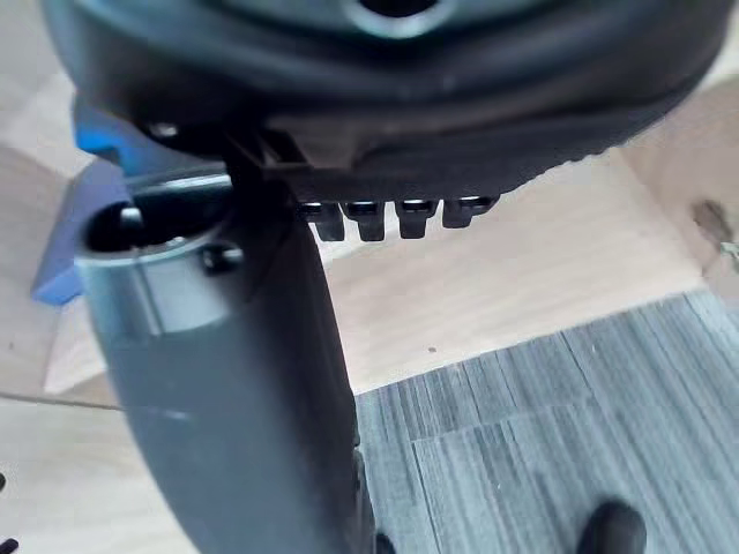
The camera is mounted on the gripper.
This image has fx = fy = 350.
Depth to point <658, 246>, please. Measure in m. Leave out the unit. 0.538
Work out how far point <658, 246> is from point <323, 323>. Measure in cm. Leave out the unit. 65.3
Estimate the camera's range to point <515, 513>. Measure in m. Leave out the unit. 0.554
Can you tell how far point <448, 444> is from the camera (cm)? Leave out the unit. 63.6
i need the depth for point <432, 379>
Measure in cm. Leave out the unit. 69.1
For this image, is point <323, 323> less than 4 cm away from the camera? no
